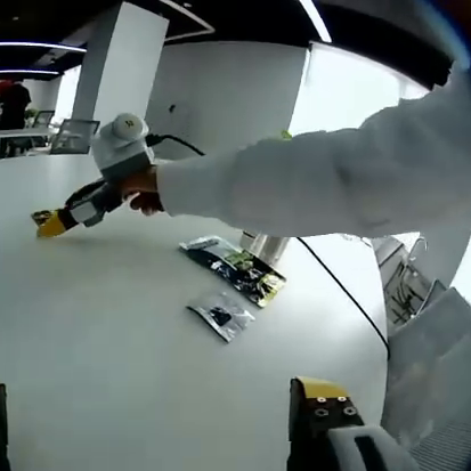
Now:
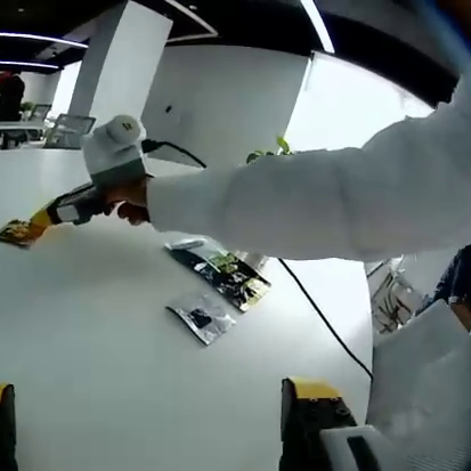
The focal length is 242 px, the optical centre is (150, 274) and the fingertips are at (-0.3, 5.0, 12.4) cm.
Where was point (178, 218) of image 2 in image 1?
[188, 200]
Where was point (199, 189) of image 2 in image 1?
[205, 172]
